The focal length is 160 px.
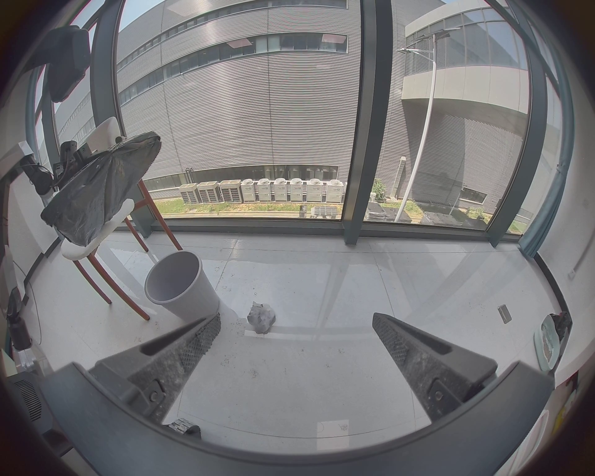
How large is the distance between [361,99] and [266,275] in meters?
0.917

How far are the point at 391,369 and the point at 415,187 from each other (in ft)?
3.043

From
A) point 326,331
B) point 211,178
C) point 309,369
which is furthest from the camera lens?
point 211,178

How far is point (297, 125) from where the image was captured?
25.93 inches

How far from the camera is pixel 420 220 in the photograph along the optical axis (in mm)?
931

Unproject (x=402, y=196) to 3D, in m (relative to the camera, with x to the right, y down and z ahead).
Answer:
(0.624, -0.252, 0.839)

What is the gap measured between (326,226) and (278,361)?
728 mm

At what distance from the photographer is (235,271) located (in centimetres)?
75.8

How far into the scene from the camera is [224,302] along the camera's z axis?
63.2 cm

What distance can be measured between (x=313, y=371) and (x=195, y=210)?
1.122 metres

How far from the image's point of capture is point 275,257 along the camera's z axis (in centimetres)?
83.1

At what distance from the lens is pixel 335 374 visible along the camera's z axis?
430mm

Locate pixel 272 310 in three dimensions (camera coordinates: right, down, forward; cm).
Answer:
(-9.6, 28.0, 59.4)

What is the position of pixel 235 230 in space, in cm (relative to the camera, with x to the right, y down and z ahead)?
(-38.4, -5.0, 96.9)

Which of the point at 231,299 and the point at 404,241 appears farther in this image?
the point at 404,241

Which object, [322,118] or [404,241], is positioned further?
[404,241]

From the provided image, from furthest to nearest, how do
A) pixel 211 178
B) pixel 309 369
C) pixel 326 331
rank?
pixel 211 178, pixel 326 331, pixel 309 369

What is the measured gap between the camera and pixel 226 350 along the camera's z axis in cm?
48.3

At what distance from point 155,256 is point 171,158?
0.608 metres

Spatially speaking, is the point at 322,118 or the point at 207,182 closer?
the point at 322,118

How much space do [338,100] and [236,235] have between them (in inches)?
35.70

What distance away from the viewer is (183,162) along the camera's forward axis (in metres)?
0.769

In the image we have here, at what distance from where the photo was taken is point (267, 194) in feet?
2.961
